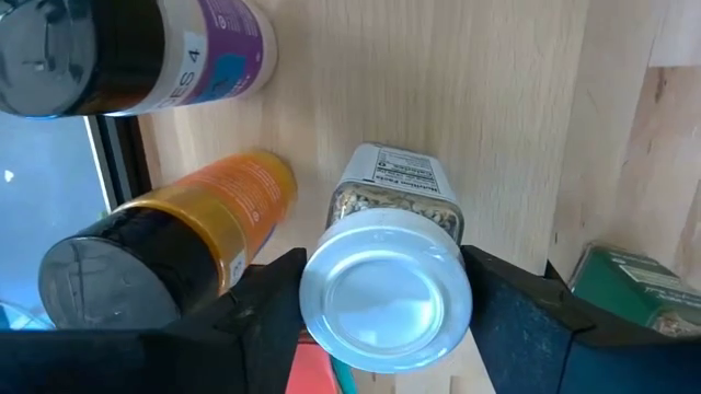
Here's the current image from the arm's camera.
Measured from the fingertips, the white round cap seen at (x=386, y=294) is 2.6cm away.
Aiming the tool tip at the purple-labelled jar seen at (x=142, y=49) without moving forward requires 6.2cm left and 6.1cm up.
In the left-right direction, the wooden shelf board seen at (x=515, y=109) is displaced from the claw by 6.8cm right.
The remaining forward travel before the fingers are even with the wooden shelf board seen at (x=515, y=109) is 7.8cm.
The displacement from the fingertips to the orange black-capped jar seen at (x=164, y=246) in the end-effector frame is 6.4cm left, 0.8cm up and 0.7cm back.
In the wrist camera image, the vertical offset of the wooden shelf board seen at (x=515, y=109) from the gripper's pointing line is 3.8cm up.
